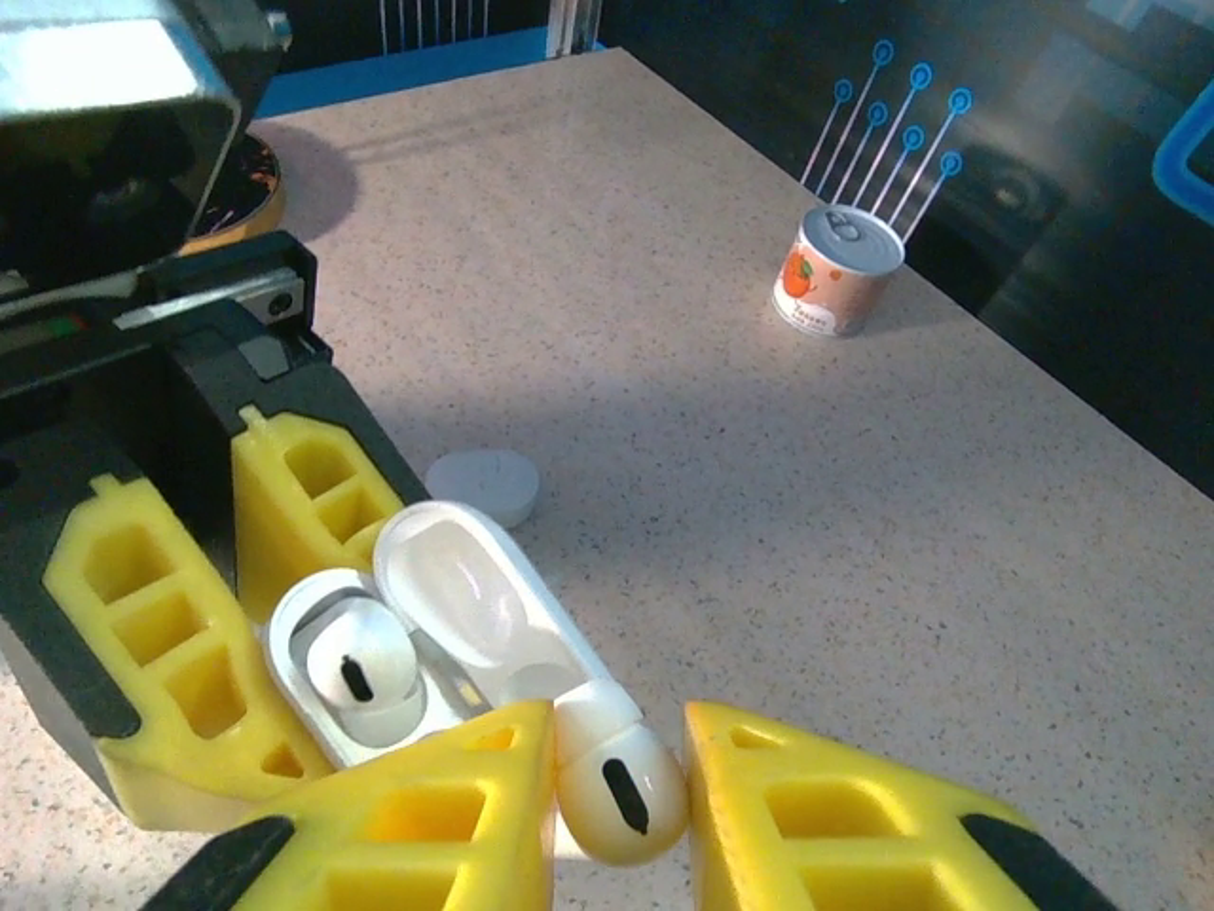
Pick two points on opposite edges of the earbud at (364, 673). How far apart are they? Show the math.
Real size ≈ 1.5 cm
Opposite edges: (326, 702), (410, 641)
Apparent size = √((410 − 326)² + (702 − 641)²) = 104 px
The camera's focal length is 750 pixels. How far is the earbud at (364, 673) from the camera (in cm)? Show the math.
Depth = focal length × real size / apparent size = 750 × 1.5 / 104 = 10.8 cm
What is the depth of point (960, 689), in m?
0.391
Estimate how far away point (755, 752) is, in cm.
7.4
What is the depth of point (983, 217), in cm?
55.6
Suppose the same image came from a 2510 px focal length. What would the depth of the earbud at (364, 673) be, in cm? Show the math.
Depth = focal length × real size / apparent size = 2510 × 1.5 / 104 = 36.2 cm
